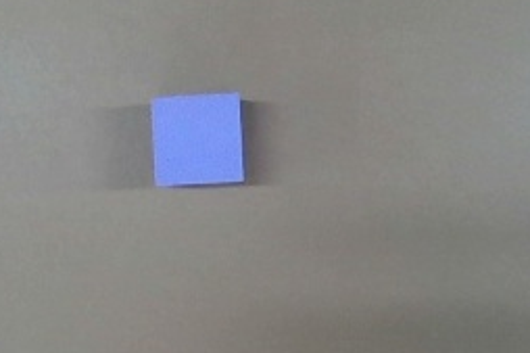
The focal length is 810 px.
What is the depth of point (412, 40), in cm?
61.0
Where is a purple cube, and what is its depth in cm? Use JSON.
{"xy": [197, 130], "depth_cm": 55.1}
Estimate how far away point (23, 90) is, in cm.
60.8
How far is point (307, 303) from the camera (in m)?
0.617
